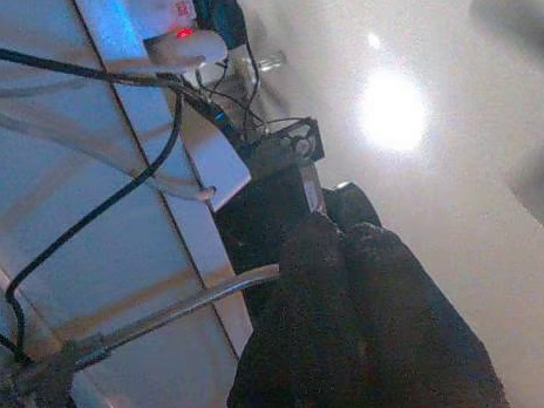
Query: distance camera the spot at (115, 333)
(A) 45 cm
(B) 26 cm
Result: A
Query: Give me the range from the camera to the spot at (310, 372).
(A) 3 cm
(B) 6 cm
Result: B
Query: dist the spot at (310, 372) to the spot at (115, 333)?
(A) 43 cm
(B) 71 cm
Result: A
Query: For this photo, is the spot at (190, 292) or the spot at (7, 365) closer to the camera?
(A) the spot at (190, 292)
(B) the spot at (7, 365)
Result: B
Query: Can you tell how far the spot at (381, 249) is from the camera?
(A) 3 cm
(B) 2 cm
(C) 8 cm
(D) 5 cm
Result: C
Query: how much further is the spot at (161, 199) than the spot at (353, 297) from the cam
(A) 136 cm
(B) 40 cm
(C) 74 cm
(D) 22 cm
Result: B
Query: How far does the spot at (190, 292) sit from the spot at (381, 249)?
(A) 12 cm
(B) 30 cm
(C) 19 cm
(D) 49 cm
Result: D
